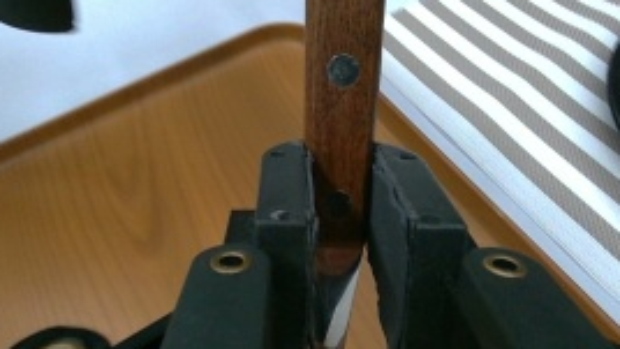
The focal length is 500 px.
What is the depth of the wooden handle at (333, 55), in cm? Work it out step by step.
Real size ~ 1.2 cm
Endpoints: (306, 55), (380, 57)
Size in the image = sqrt((380 - 306)**2 + (57 - 55)**2) = 74 px
Distance from the camera = focal length * real size / size in the image = 500 * 1.2 / 74 = 8.1 cm
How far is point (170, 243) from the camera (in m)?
0.25
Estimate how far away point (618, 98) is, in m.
0.24
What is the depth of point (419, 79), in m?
0.30
